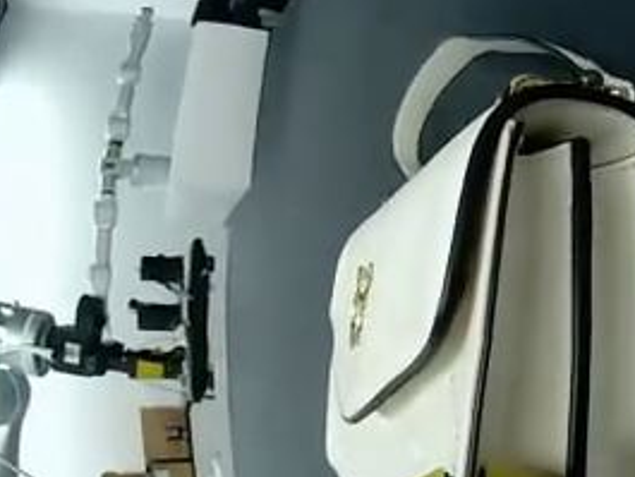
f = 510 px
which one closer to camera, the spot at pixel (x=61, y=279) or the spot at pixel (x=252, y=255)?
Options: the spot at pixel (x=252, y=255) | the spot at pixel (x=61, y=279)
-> the spot at pixel (x=252, y=255)
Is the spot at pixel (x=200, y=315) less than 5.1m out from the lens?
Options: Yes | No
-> Yes
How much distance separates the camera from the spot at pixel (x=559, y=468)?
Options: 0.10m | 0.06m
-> 0.10m
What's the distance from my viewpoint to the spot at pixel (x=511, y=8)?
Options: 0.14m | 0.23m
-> 0.23m
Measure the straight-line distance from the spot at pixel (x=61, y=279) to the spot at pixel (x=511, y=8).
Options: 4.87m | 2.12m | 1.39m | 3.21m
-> 3.21m
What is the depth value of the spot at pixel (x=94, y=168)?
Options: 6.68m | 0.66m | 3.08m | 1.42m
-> 3.08m
